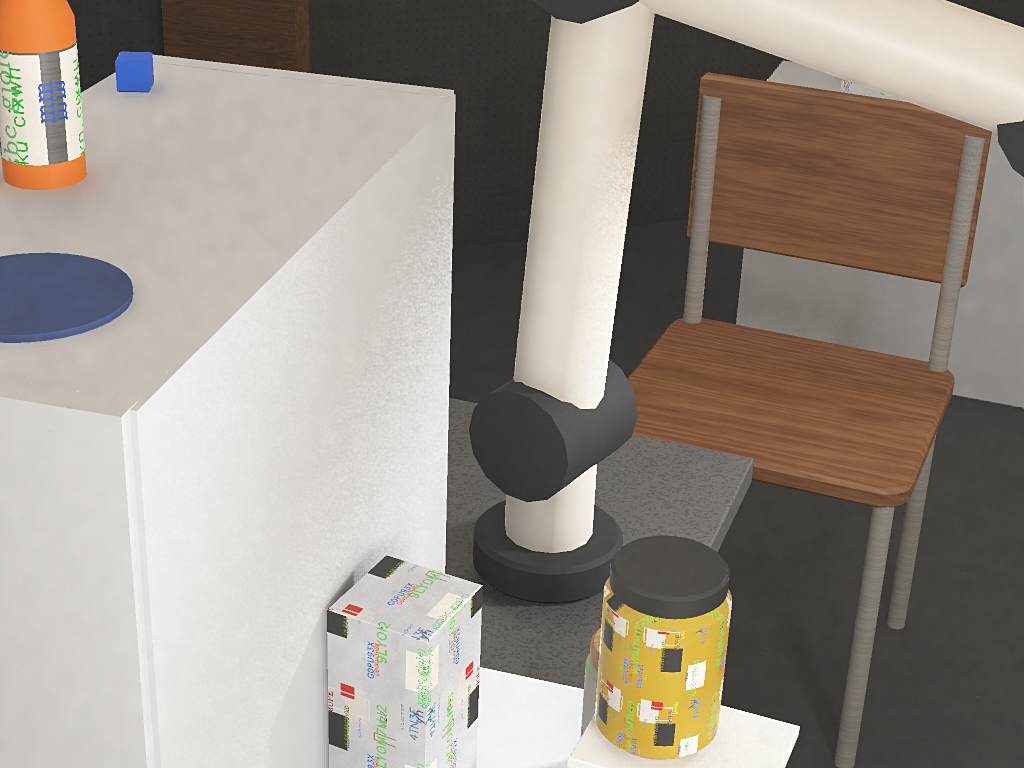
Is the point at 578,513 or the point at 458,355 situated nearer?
the point at 578,513

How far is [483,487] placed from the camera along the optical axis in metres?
1.613

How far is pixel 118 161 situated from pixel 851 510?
7.455 feet

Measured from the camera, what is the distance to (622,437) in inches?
56.99

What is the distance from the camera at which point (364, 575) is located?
1111 mm

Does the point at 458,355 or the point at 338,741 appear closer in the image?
the point at 338,741

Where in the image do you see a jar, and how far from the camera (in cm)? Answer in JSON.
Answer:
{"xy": [663, 647], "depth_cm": 97.6}

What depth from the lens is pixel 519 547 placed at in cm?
145.8

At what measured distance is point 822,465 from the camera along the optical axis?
2.333 meters

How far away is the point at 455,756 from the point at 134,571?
15.29 inches

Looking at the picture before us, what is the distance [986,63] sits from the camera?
1211 millimetres

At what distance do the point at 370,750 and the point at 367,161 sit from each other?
0.369 meters

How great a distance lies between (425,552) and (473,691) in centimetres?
18.4

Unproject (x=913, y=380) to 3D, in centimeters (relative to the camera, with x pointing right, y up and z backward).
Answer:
(58.8, 0.5, -257.0)

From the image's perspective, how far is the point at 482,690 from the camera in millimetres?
1339

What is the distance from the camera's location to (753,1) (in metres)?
1.213

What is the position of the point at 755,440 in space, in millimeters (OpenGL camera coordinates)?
(331, -77, -2388)

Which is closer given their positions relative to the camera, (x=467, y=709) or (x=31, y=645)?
(x=31, y=645)
